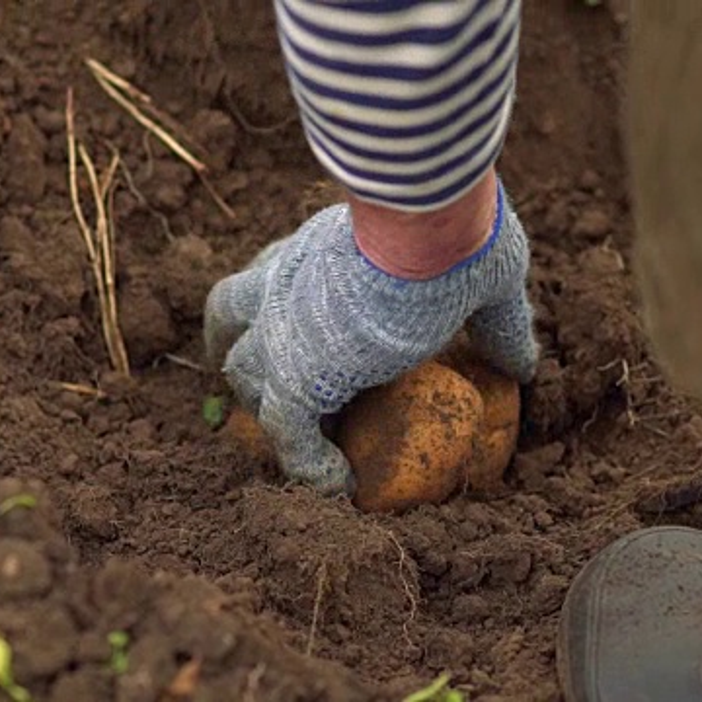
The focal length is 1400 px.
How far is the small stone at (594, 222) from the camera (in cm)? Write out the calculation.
Edges: (573, 225), (611, 225)
Actual size ~ 7.2 cm
Size in pixels = 611 - 573 = 38 px
Distance from the camera = focal length * actual size / size in pixels = 1400 * 7.2 / 38 = 265.3 cm
